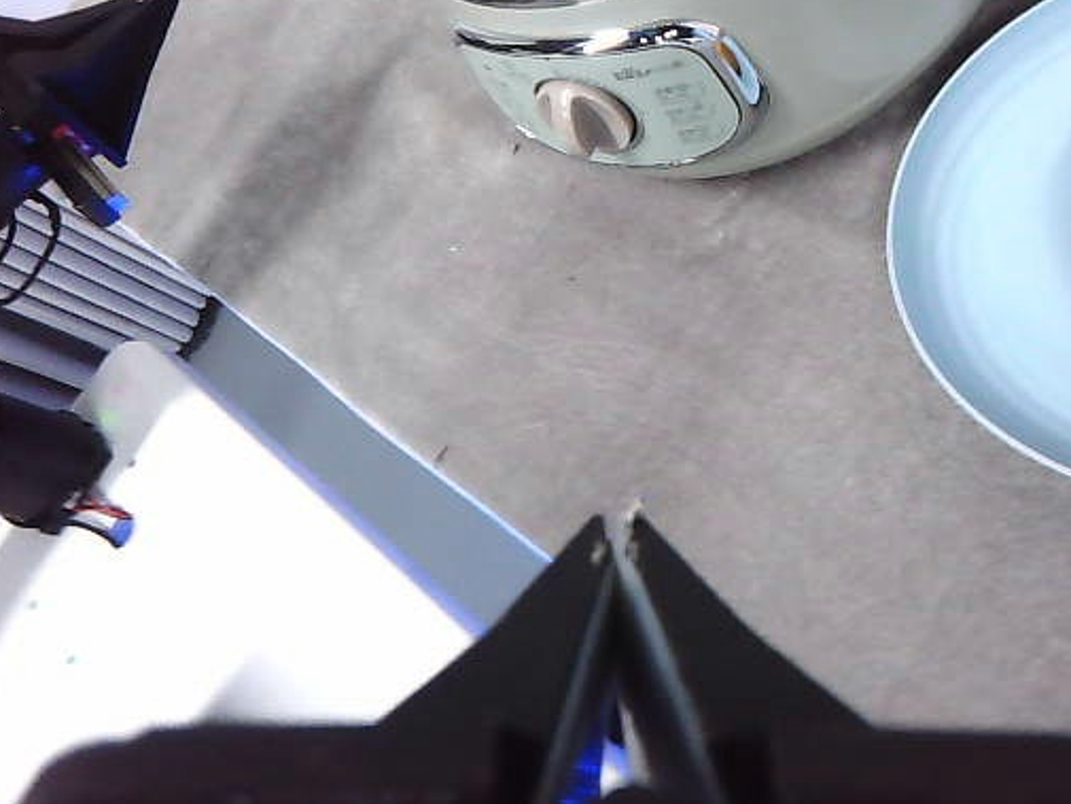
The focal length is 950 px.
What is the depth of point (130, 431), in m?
0.519
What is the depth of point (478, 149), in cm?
49.6
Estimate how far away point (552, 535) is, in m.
0.399
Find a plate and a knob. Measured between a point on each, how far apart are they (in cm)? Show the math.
Plate: at (1021, 141), depth ≈ 36.2 cm
Knob: at (592, 124), depth ≈ 35.3 cm
Offset in the image plane ≈ 16.1 cm
Depth offset = 36.2 - 35.3 = 0.9 cm
Total distance = sqrt(offset in the image plane^2 + depth offset^2) = sqrt(16.1^2 + 0.9^2) = 16.1 cm
